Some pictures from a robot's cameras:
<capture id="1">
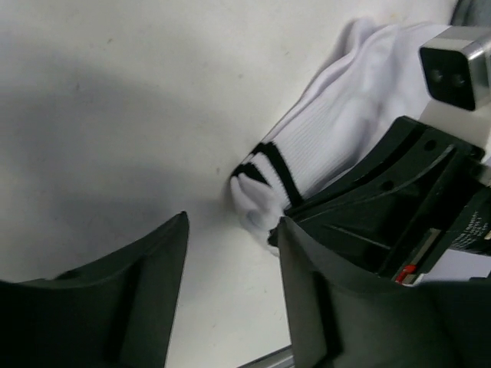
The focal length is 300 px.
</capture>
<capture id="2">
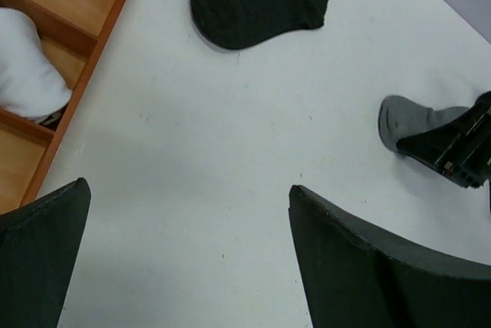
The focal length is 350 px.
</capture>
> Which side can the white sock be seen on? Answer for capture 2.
left
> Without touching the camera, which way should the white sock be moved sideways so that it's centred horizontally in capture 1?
left
